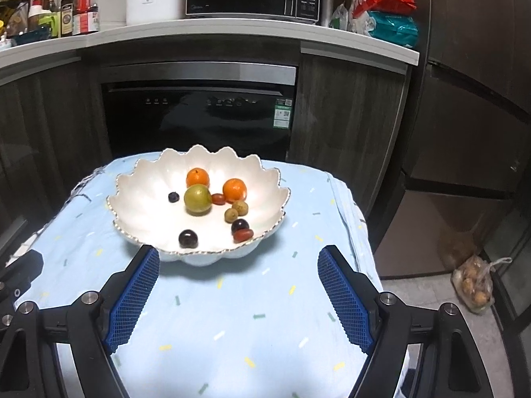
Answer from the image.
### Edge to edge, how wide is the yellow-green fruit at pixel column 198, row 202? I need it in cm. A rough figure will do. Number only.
5

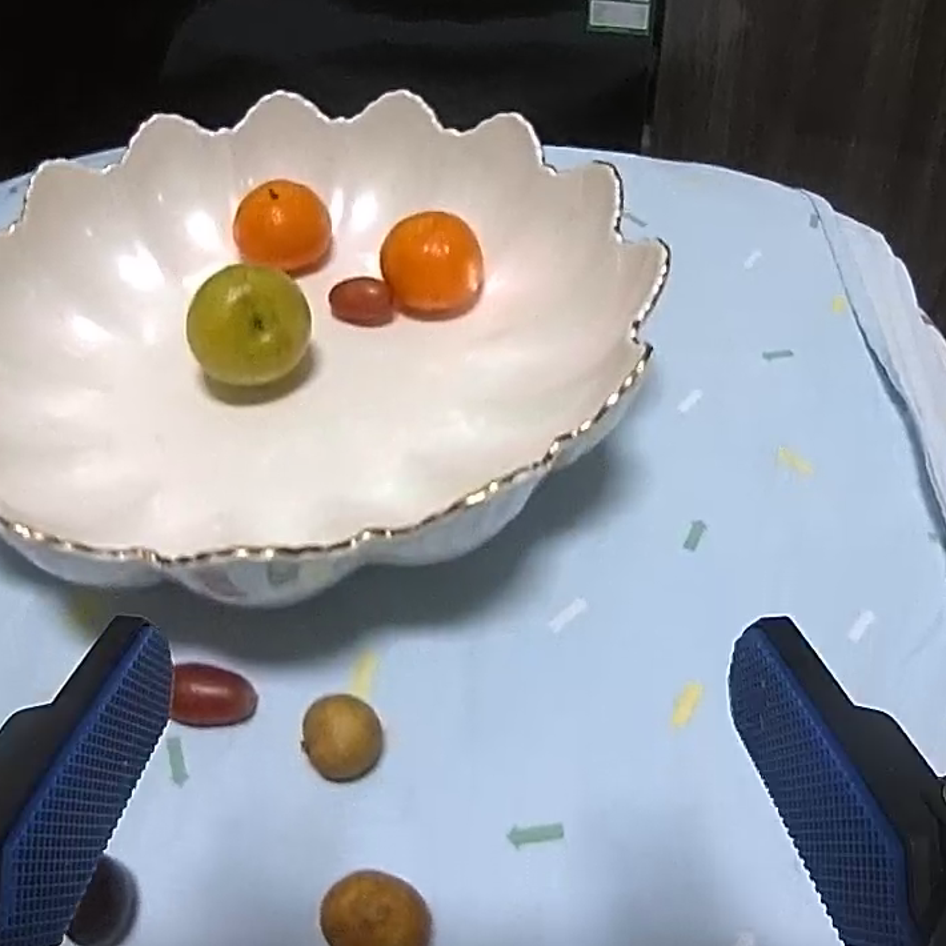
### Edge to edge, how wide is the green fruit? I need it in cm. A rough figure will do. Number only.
5

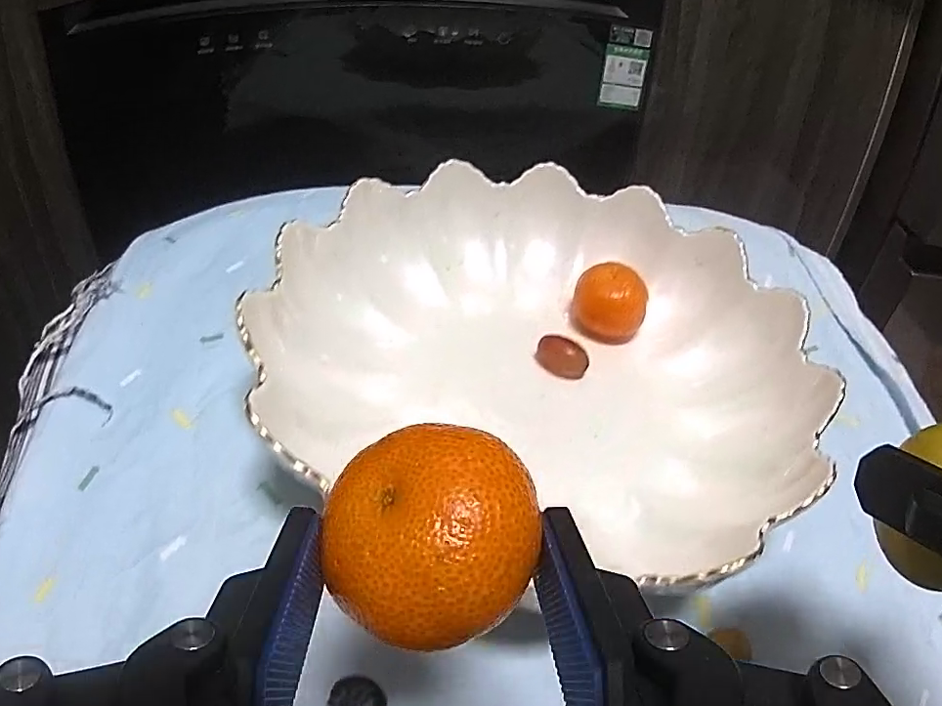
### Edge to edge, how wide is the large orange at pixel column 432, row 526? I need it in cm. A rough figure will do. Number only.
4

